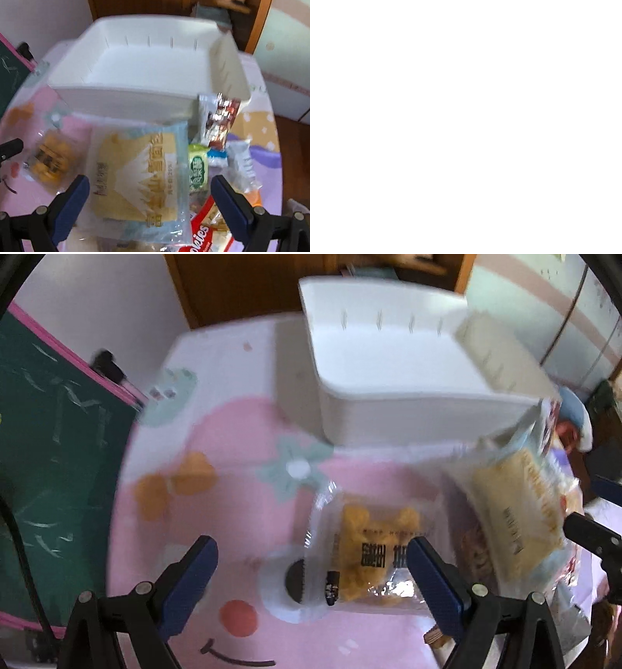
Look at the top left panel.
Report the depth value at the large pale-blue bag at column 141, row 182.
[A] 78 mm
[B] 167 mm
[B]
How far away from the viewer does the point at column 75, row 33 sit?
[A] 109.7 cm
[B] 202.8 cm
[A]
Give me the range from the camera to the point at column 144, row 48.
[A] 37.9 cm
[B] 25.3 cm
[A]
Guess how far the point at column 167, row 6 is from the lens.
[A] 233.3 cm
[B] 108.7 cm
[B]
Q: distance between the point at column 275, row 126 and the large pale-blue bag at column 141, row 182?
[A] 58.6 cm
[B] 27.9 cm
[B]
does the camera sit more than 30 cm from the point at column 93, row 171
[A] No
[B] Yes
[A]
